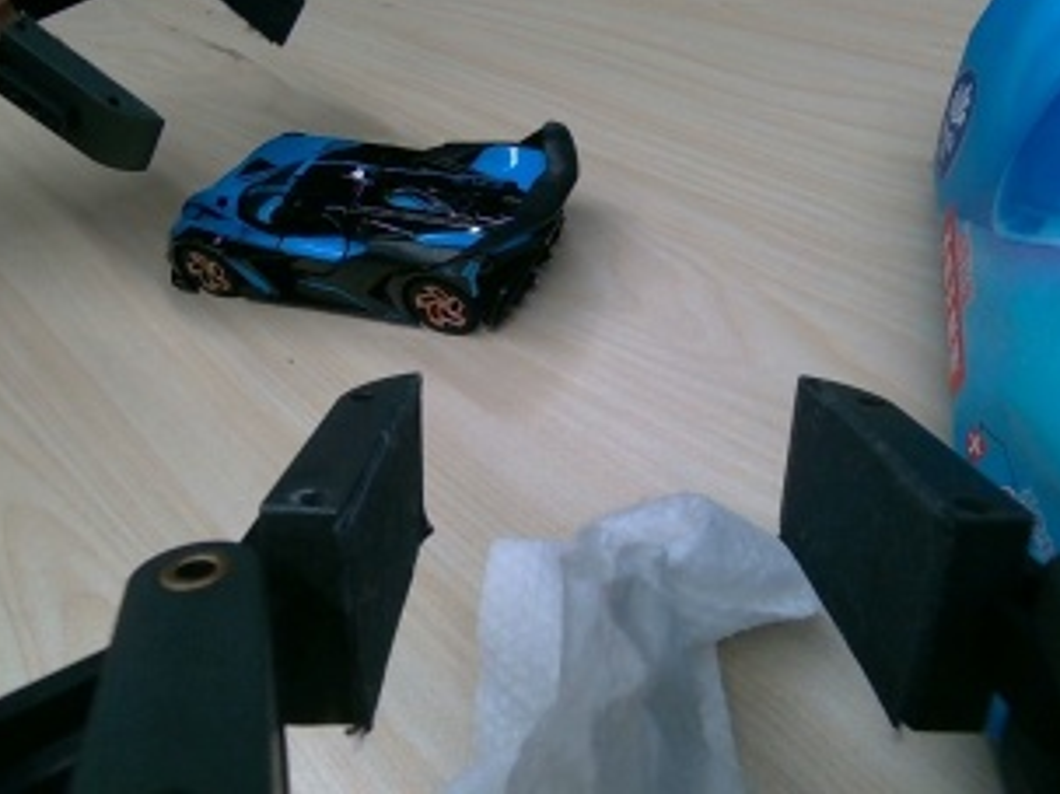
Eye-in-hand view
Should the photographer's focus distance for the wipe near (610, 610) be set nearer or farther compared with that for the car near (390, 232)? nearer
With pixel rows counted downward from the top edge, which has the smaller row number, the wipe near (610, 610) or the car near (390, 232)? the car
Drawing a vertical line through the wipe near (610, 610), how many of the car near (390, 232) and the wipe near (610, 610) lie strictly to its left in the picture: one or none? one
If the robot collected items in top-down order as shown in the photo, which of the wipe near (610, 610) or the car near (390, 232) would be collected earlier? the car
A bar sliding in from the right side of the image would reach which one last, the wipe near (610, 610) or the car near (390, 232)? the car
